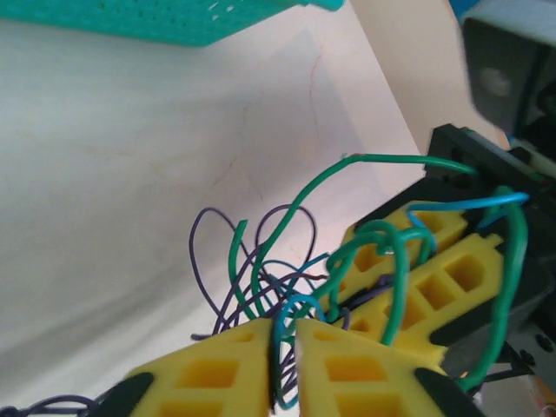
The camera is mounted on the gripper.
**Question:** How much distance lies between the surface at [111, 307] and the surface at [451, 246], point to point?
**Answer:** 14.9 cm.

**Question:** Estimate the distance from the camera to the surface at [111, 307].
**Answer:** 16.0 cm.

**Question:** Is the surface at [353, 51] farther from the camera than the surface at [69, 167], or is it the other way around?
**Answer:** The surface at [353, 51].

**Question:** distance from camera to the surface at [270, 157]?
**Answer:** 28.5 cm.

**Question:** How much distance lies between the surface at [69, 167] and the surface at [353, 51], point to point?
**Answer:** 46.4 cm.

**Question:** how far away is the surface at [379, 107] from the surface at [411, 311]
**Answer:** 46.8 cm.

**Question:** the depth at the surface at [451, 246]?
**Answer:** 11.8 cm.

**Question:** Along the viewing direction, how far away is the surface at [379, 107]?
**Answer:** 52.3 cm.

